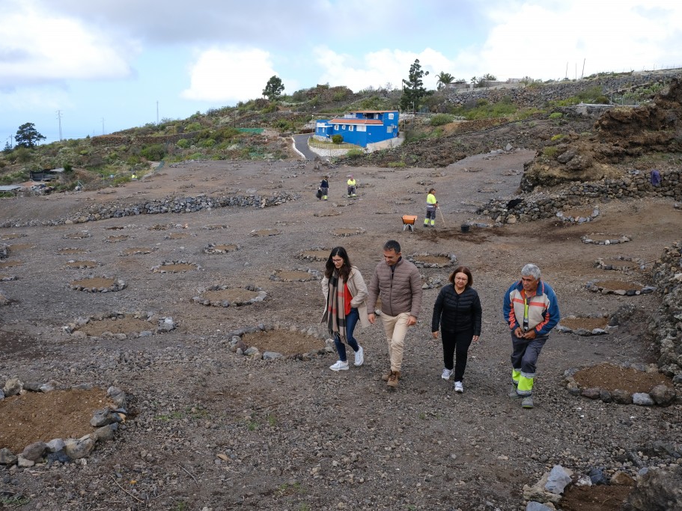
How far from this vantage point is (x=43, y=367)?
8722mm

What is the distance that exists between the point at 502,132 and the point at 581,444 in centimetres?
4714

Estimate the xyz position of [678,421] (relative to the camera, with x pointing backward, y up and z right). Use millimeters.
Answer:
(-6697, -2035, 4136)

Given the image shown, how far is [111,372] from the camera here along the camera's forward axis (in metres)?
8.46

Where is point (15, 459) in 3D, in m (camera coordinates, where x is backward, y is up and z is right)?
(-5.96, -2.23, -3.55)

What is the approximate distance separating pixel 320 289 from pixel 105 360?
686 cm

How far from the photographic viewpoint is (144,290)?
15.3 meters

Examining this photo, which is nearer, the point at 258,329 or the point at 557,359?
the point at 557,359

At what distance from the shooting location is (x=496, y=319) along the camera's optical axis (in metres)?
12.0

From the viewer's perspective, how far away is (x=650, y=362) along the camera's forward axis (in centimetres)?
862

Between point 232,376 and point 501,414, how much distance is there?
407cm

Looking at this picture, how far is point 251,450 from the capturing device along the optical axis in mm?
6419

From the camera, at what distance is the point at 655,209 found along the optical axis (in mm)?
21132

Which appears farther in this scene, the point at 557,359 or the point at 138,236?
the point at 138,236

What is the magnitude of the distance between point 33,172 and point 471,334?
202 ft

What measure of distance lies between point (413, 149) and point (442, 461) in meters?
45.8

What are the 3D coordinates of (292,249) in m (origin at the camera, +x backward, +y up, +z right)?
(-20.20, 0.22, -1.80)

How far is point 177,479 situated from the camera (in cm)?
581

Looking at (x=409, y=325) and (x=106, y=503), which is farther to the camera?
(x=409, y=325)

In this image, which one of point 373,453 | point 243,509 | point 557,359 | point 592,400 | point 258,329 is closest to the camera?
point 243,509

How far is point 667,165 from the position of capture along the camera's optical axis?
24724 mm

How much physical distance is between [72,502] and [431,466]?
3.69 meters

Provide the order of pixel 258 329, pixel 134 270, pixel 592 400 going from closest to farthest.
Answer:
pixel 592 400 < pixel 258 329 < pixel 134 270
